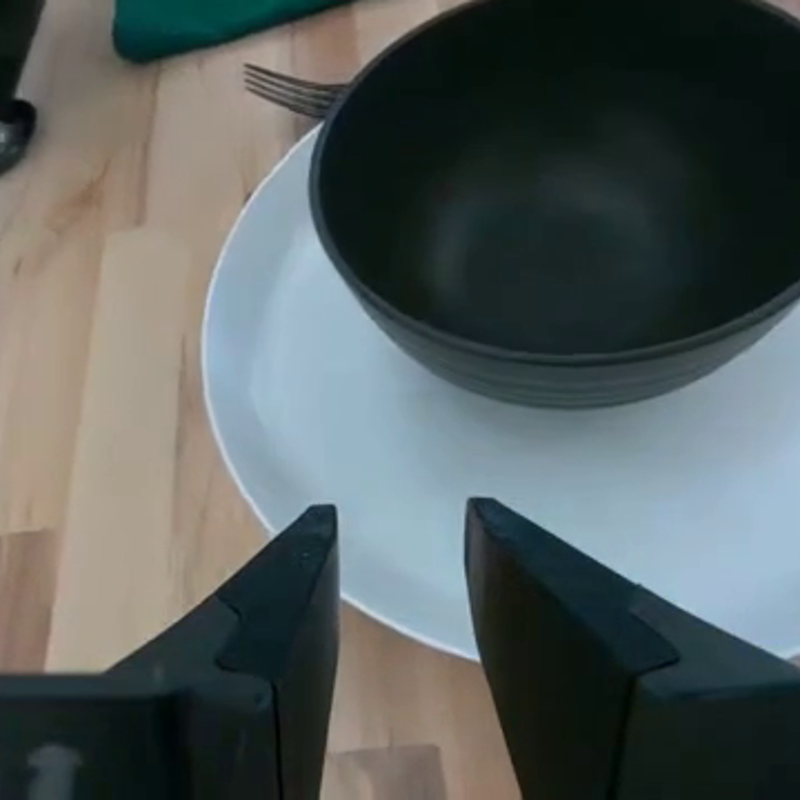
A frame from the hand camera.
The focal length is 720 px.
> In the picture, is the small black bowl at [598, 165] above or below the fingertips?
In the picture, the small black bowl at [598, 165] is above the fingertips.
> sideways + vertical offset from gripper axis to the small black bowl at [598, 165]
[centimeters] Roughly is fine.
Correction is 9 cm right and 5 cm up.
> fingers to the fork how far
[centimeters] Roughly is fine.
approx 30 cm
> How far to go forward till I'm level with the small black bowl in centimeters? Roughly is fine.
Estimated 18 cm.
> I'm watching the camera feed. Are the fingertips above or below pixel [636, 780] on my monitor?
In the image, the fingertips are above pixel [636, 780].
